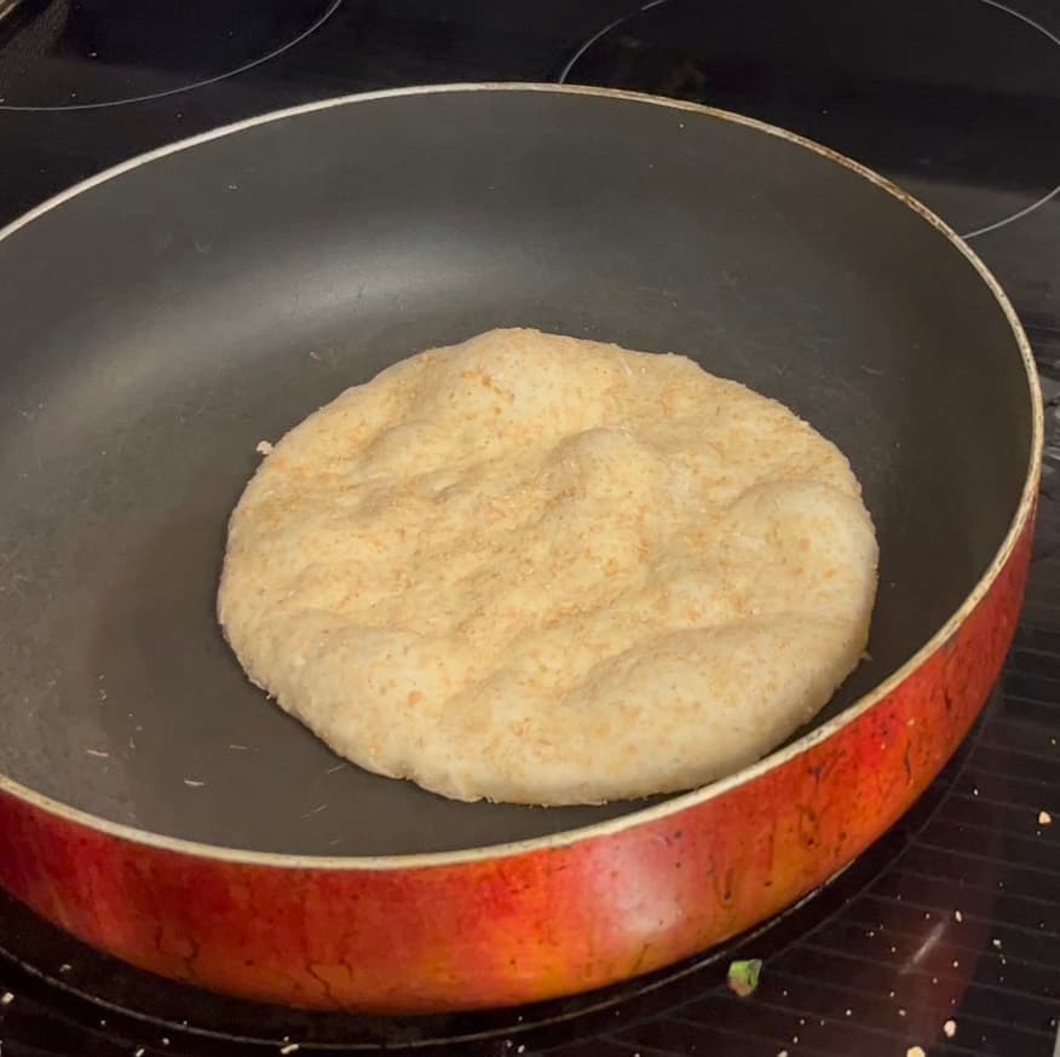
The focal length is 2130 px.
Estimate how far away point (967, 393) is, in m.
0.543
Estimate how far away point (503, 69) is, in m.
0.698
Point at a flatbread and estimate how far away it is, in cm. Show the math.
Pixel: (552, 572)
Edge pixels: (228, 572), (871, 572)
Size in pixels = 871 − 228 = 643 px
True size ≈ 16.0 cm
Distance = focal length × true size / size in pixels = 2130 × 16.0 / 643 = 53.0 cm
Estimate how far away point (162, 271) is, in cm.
60.8
